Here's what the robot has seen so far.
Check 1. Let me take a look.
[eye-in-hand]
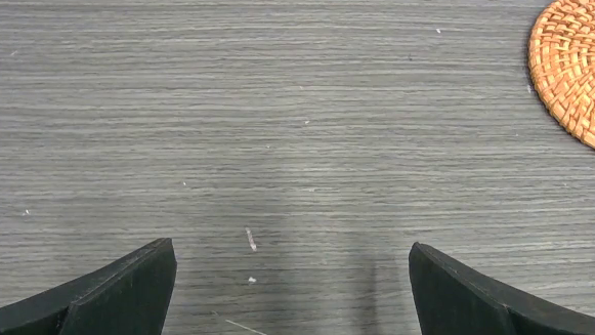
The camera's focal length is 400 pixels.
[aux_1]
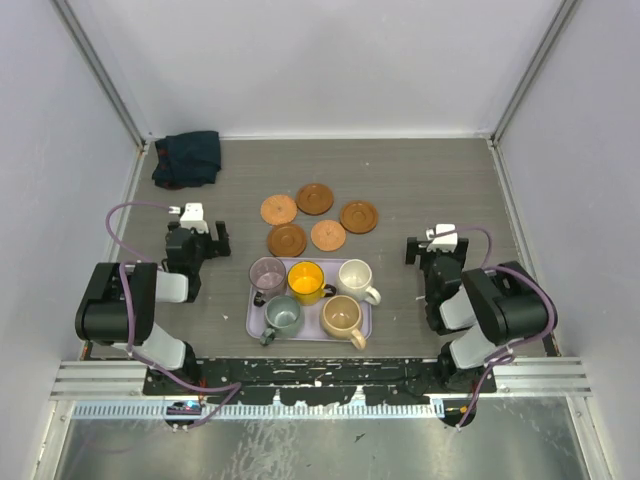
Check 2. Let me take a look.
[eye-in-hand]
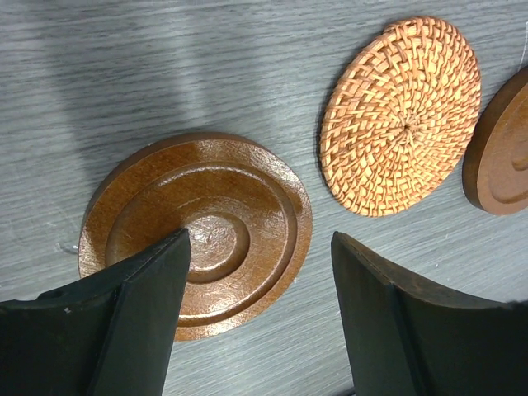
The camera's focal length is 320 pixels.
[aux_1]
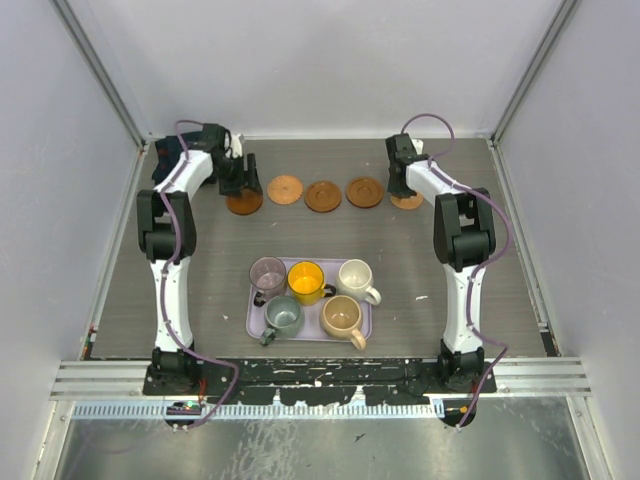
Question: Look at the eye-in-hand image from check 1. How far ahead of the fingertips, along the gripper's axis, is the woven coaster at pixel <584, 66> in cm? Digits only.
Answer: 10.3

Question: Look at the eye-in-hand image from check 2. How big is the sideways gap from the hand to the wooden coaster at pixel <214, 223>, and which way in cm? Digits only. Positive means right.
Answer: -2.1

